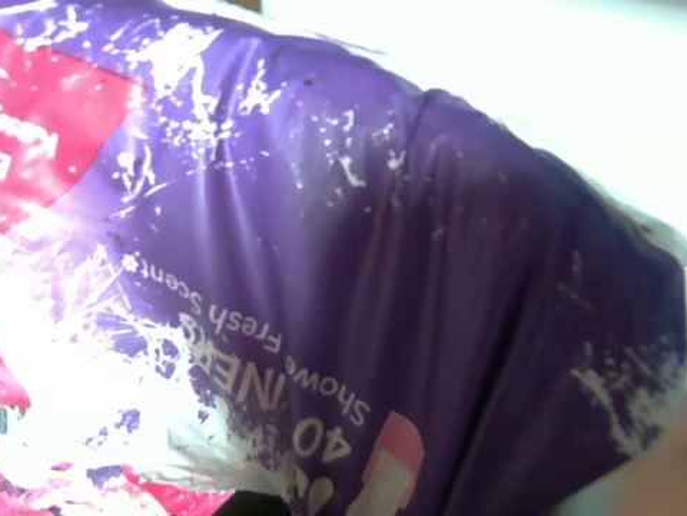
Input: depth from camera for the spot at column 594, row 55
Report lengths in centimeters. Number only.
Output: 41.2
Input: please estimate depth for the spot at column 577, row 82
Report lengths in centimeters. Number only.
Output: 43.1
Input: Camera-to-spot at column 647, row 65 range? Report lengths in centimeters. Number only.
Output: 39.6
Input: I'd like the distance from the camera to the spot at column 626, row 162. Report lengths in centimeters. Number only.
Output: 44.9
Input: Tell me the distance from the viewpoint to the spot at column 493, row 56. Report lengths in centimeters. Number only.
Output: 45.6
Input: How far is the spot at column 670, row 470 from where the picture was taken? Report lengths in centimeters. Number only.
Output: 47.2
Input: In this picture, how far from the camera is the spot at column 584, row 53? Report lengths in centimeters. Number only.
Output: 41.5
